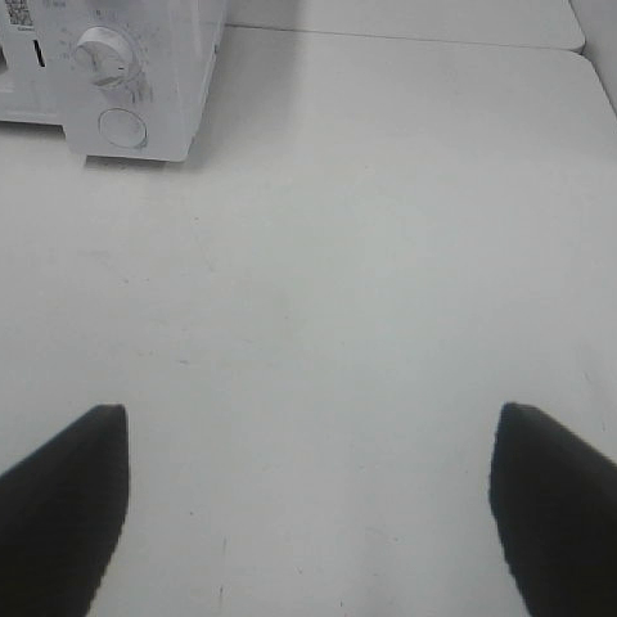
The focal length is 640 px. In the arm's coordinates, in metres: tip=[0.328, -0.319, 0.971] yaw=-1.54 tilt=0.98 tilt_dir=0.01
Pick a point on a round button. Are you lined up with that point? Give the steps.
Round button: at (124, 129)
Spot straight below the gripper: below the picture
Offset right in the picture ~ -0.128 m
Offset up in the picture ~ 0.338 m
Picture right, in the arm's axes = (cos(yaw), sin(yaw)) = (cos(-1.54), sin(-1.54)) = (0.031, -1.000)
Picture up, in the arm's axes = (-sin(yaw), cos(yaw)) = (1.000, 0.031)
Move = offset right * picture right + offset up * picture up = -0.128 * (0.031, -1.000) + 0.338 * (1.000, 0.031) = (0.334, 0.138) m
New position = tip + move = (0.328, -0.319) + (0.334, 0.138) = (0.662, -0.181) m
Distance to move = sqrt(0.334**2 + 0.138**2) = 0.361 m
Lined up (within 0.02 m)? 0.361 >= 0.02, so no
